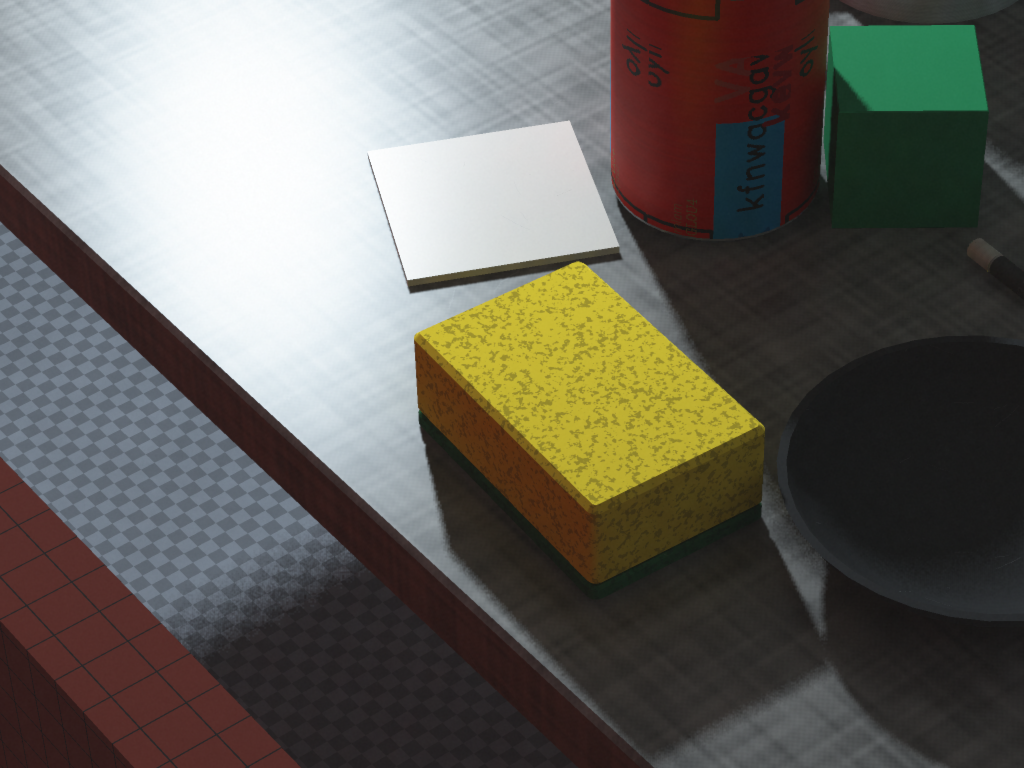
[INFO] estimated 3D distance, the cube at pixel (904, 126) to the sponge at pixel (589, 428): 18 cm
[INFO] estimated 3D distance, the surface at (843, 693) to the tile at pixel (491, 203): 26 cm
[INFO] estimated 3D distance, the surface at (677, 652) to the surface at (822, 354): 15 cm
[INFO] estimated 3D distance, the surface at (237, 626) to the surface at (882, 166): 102 cm
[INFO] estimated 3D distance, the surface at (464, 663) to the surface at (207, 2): 85 cm
